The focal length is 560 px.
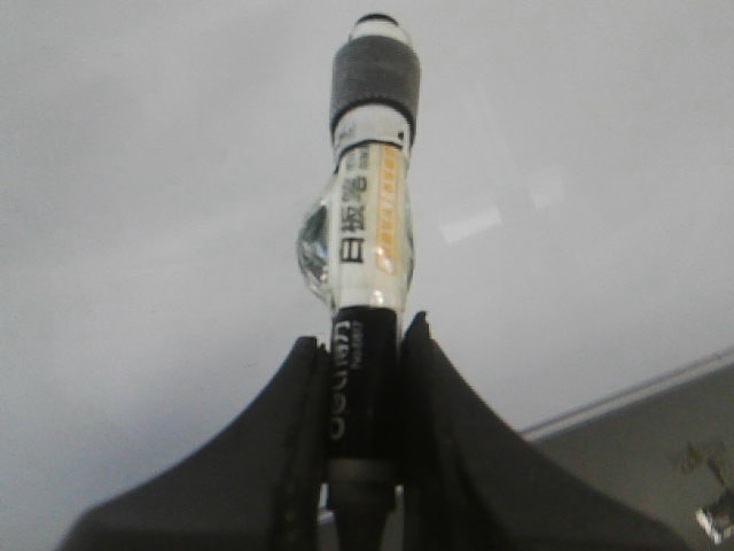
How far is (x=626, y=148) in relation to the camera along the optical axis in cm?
31.3

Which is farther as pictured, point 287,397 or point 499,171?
point 499,171

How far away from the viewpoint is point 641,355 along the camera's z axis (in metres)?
0.410

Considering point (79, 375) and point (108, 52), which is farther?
point (79, 375)

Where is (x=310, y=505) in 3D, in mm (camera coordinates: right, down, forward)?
(-9, 38, 84)

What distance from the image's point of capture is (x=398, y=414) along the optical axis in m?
0.109

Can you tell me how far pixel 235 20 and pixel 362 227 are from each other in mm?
160

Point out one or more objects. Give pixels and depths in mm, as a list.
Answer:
- marker (371, 230): 120 mm

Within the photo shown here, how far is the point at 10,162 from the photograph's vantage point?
0.823ft

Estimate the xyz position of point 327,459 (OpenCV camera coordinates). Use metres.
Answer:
(-0.007, 0.039, 0.104)

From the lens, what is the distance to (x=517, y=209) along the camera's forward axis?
0.319 m

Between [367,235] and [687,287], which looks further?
[687,287]

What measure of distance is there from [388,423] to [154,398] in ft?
0.893

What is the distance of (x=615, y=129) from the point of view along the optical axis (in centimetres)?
30.5

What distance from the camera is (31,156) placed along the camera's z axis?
0.824ft

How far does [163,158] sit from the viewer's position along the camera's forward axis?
0.263m

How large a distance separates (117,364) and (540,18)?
0.940 feet

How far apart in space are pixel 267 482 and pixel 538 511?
31 millimetres
